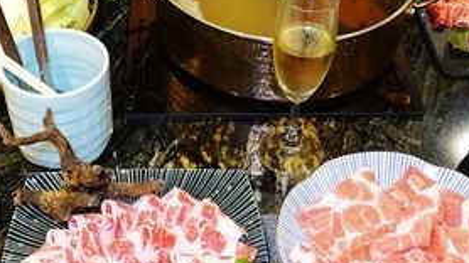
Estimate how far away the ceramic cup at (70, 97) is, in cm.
73.3
